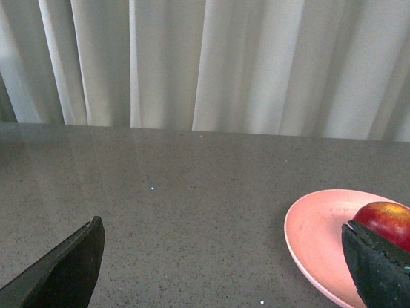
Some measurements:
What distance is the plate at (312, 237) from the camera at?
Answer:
42.2 centimeters or so.
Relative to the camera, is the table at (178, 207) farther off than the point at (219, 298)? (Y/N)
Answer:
Y
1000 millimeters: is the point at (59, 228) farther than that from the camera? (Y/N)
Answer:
N
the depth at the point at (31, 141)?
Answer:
Close to 68.3 centimeters.
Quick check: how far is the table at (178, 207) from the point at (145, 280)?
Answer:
Looks like 14.6 centimeters.
